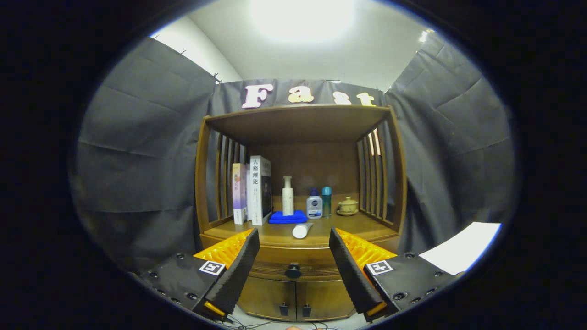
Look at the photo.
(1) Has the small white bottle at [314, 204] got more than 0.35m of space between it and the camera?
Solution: yes
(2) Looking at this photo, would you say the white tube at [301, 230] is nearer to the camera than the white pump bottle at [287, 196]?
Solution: yes
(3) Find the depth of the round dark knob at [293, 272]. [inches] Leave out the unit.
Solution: 11
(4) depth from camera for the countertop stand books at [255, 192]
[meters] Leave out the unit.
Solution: 0.47
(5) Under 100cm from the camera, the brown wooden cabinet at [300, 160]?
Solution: yes
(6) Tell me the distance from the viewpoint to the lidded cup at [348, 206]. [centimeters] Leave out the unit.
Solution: 54
